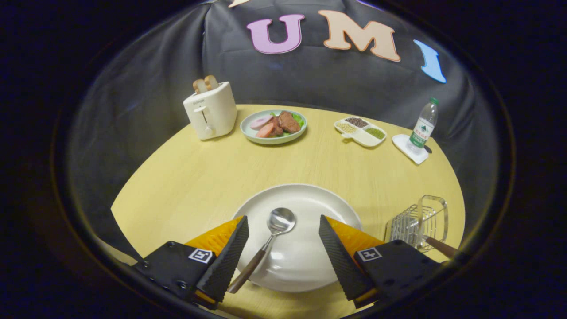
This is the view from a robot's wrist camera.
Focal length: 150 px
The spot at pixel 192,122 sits 381 millimeters from the camera.
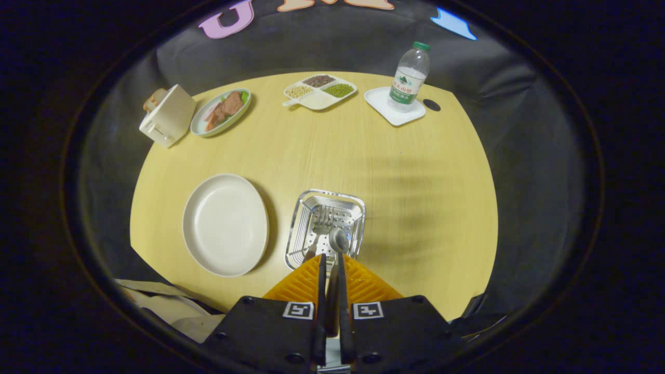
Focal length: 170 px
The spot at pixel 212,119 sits 335 millimeters from the camera.
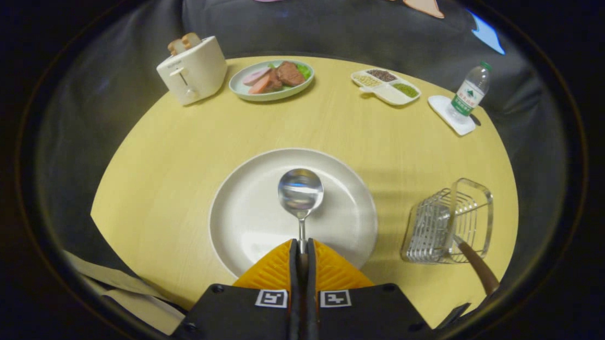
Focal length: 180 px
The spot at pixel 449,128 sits 313 millimeters from the camera.
